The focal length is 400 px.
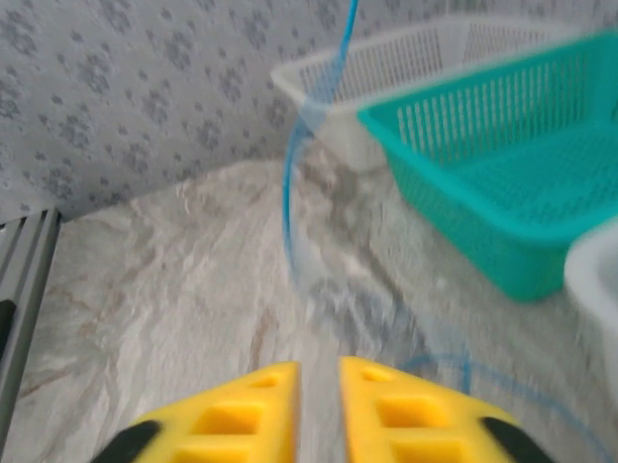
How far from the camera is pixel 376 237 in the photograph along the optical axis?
0.403 m

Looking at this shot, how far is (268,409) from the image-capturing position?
2.70 inches

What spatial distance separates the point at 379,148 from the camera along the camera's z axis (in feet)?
1.538

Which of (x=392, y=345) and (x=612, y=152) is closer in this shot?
(x=392, y=345)

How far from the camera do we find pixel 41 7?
47.4cm

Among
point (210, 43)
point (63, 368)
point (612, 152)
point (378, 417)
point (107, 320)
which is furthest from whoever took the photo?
point (210, 43)

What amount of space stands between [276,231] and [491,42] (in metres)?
0.452

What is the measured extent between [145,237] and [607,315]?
45.7cm

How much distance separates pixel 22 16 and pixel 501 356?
0.622m

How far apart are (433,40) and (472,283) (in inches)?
19.27

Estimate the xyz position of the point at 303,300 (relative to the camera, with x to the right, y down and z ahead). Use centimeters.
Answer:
(-0.5, 6.1, 35.4)

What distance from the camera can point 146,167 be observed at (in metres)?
0.619

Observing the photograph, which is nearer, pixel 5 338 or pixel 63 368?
pixel 63 368

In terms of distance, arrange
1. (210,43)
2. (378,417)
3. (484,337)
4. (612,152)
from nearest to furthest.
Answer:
1. (378,417)
2. (484,337)
3. (612,152)
4. (210,43)

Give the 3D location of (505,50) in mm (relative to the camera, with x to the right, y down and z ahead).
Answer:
(288, -265, 567)

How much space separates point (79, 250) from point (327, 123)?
0.340 meters

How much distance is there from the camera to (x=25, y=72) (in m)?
0.499

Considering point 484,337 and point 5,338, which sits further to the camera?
point 5,338

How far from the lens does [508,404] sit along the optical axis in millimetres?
250

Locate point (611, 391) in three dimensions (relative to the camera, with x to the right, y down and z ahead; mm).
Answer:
(185, 98, 236)

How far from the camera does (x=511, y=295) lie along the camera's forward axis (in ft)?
0.990

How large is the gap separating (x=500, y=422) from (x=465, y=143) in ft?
1.451

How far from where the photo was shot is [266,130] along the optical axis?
2.162 ft
